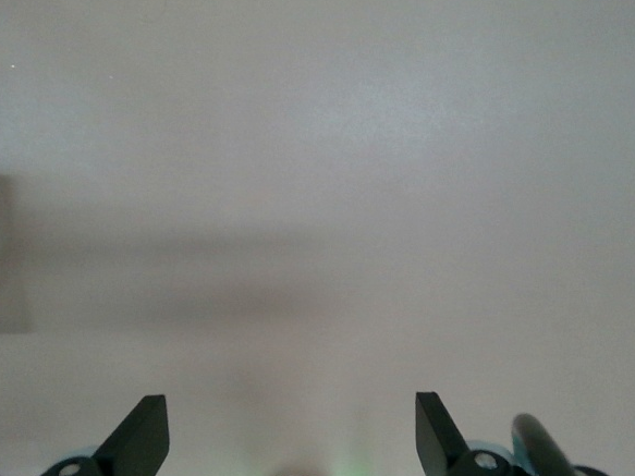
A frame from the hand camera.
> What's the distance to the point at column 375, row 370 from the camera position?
0.682 m
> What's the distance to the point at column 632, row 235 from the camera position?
0.634 m
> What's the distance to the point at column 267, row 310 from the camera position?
0.668 m
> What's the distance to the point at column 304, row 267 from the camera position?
0.654 m
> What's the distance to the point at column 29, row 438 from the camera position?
0.718 m
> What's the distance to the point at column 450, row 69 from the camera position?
0.598 m
